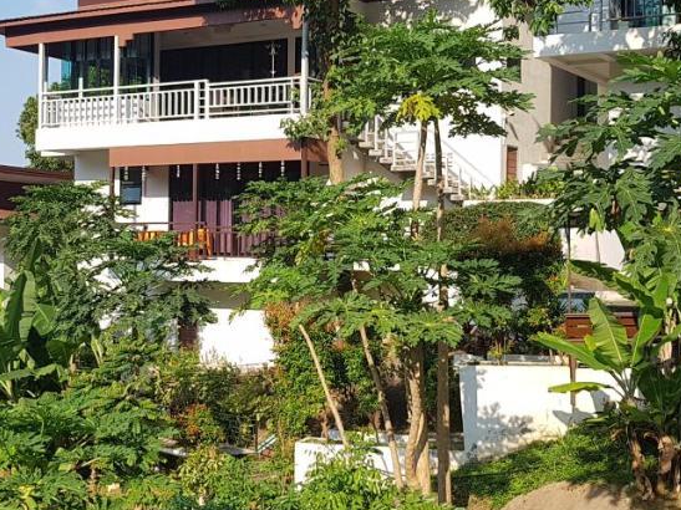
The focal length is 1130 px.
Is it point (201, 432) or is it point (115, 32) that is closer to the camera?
point (201, 432)

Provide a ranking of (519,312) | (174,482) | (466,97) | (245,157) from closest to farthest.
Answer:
1. (174,482)
2. (466,97)
3. (519,312)
4. (245,157)

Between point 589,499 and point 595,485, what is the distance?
272 mm

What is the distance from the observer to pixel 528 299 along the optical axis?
56.9 feet

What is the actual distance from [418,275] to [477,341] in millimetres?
5167

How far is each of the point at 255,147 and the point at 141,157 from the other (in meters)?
2.91

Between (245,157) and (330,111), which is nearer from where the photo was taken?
(330,111)

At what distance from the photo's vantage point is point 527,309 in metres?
17.2

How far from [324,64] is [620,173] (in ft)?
49.7

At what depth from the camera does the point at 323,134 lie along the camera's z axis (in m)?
21.0

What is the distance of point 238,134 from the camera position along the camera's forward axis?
73.4ft

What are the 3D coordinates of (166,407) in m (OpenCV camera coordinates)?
(-2.75, 2.41, 17.89)

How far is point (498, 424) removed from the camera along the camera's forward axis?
16.7m

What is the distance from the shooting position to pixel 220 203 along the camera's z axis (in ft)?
81.1

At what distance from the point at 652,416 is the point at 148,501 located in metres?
5.93

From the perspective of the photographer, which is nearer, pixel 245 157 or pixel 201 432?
pixel 201 432

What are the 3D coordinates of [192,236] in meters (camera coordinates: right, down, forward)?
(-2.99, -0.37, 22.79)

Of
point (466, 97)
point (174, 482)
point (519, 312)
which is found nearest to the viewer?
point (174, 482)

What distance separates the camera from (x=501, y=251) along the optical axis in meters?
17.5

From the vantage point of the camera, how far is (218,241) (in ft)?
78.6

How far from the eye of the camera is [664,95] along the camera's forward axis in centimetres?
728

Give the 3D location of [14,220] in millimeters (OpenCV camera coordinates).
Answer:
(-6018, -634, 20843)

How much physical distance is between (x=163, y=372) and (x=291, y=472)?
273 centimetres
